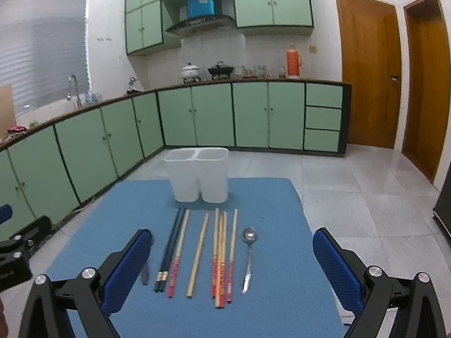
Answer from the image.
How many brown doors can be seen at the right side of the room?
There are two brown doors.
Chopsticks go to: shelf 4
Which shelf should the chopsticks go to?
The chopsticks should go to shelf 4.
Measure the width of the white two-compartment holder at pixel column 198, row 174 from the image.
5.7 inches.
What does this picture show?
It shows a kitchen with green cabinets, where chopsticks, a spoon and a white holder sit on a blue surface between dark gripper arms.
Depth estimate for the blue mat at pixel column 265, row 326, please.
8.5 inches.
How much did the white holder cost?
The photo doesn't show a price, so I can't tell what it cost.
